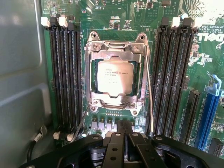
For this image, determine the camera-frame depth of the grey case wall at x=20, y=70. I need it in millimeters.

140 mm

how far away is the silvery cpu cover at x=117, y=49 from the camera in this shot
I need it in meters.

0.155 m

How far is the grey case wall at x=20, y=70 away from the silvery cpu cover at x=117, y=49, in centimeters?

10.4 cm

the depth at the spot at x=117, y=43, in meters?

0.154 m

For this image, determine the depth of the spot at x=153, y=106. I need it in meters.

0.172 m

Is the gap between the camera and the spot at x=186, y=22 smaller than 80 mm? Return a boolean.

false

